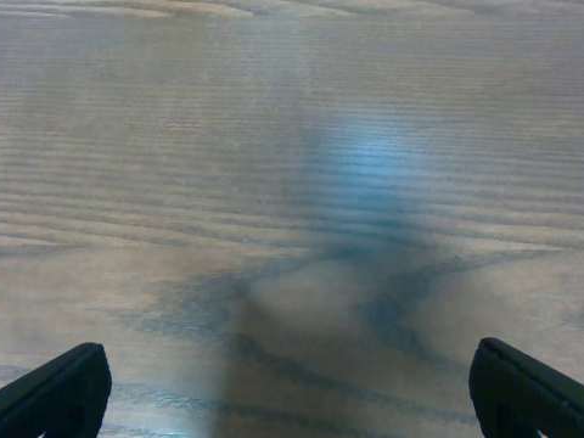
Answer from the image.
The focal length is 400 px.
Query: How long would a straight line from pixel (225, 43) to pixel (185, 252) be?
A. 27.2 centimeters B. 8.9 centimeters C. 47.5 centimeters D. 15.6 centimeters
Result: D. 15.6 centimeters
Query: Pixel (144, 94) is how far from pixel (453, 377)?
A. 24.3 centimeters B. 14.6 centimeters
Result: A. 24.3 centimeters
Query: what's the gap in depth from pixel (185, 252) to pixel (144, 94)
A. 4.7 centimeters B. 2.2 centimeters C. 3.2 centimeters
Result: A. 4.7 centimeters
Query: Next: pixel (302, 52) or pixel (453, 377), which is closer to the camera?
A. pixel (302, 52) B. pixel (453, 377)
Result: B. pixel (453, 377)
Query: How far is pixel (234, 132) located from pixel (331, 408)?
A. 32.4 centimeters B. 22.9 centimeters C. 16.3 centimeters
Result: C. 16.3 centimeters
